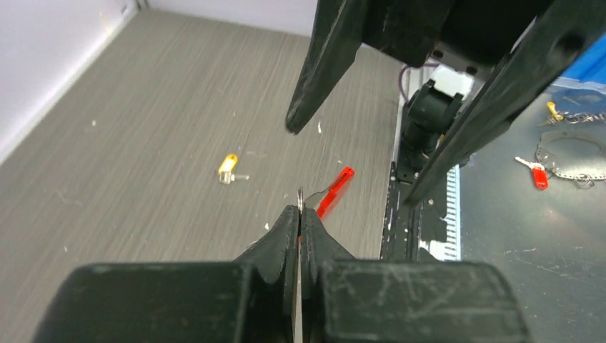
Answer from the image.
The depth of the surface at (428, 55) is 17 cm.
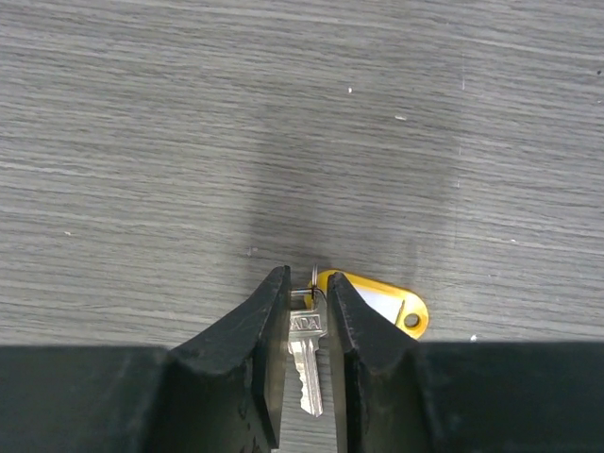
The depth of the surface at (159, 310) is 16 cm.
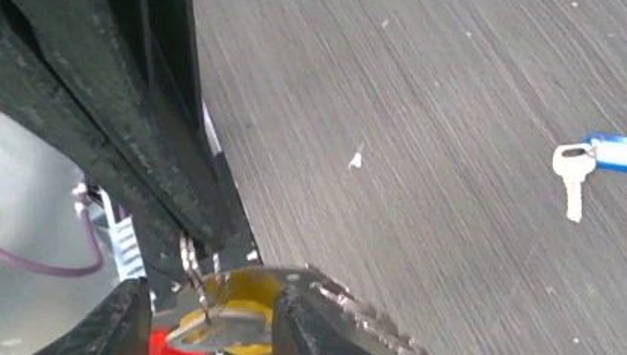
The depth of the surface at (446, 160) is 49 cm.
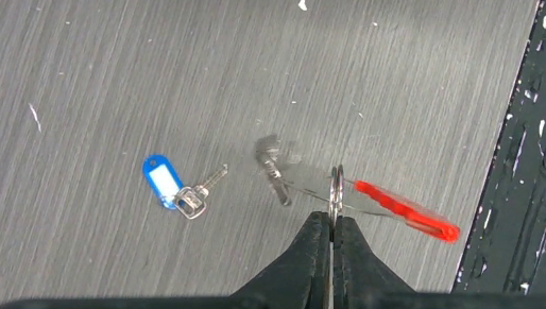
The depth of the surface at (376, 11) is 38 cm.
